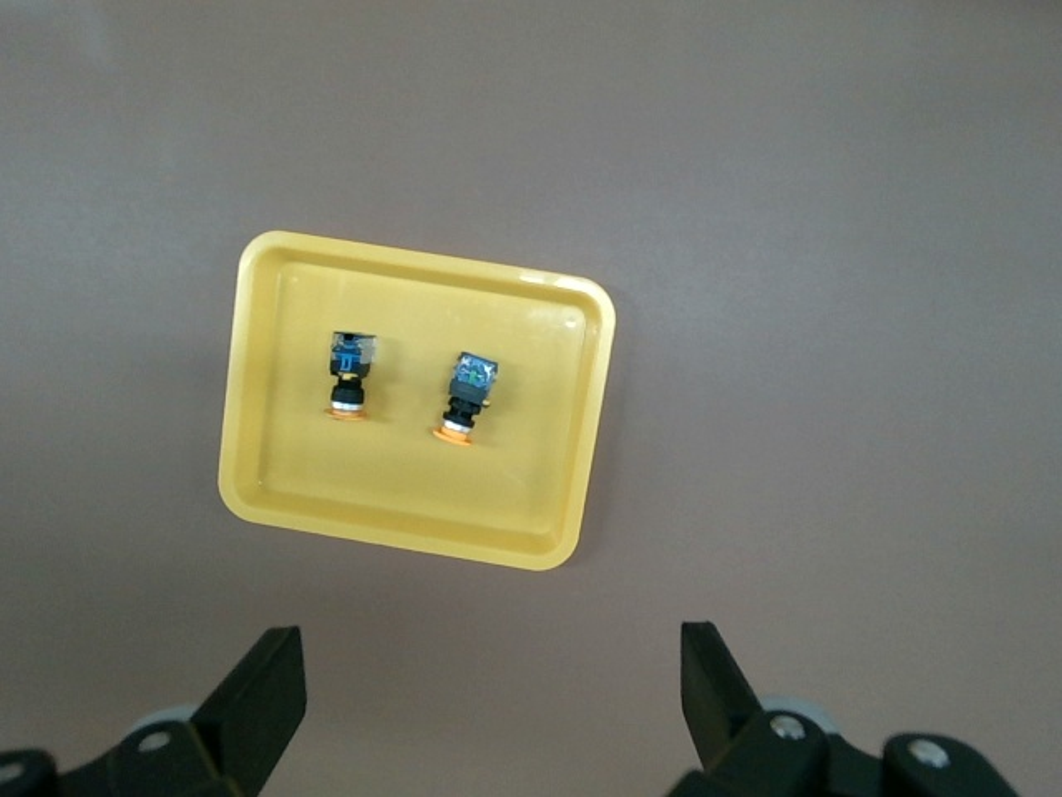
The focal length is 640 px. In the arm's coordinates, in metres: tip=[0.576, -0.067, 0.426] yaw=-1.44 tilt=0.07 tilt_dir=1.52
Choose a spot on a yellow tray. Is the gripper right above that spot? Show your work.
Yellow tray: pixel (500, 498)
Spot straight below the gripper: (551, 417)
Offset right in the image: about -0.048 m
Offset up in the image: about -0.076 m
Image right, in the arm's axes = (cos(yaw), sin(yaw)) = (cos(-1.44), sin(-1.44)) = (0.130, -0.991)
Image up, in the arm's axes = (-sin(yaw), cos(yaw)) = (0.991, 0.130)
Move = offset right * image right + offset up * image up = -0.048 * (0.130, -0.991) + (-0.076) * (0.991, 0.130) = (-0.082, 0.038) m
Goal = tip + move = (0.576, -0.067) + (-0.082, 0.038) = (0.494, -0.029) m
Distance to move = sqrt((-0.082)^2 + 0.038^2) = 0.090 m
Lined up (within 0.02 m)? 0.090 >= 0.02, so no
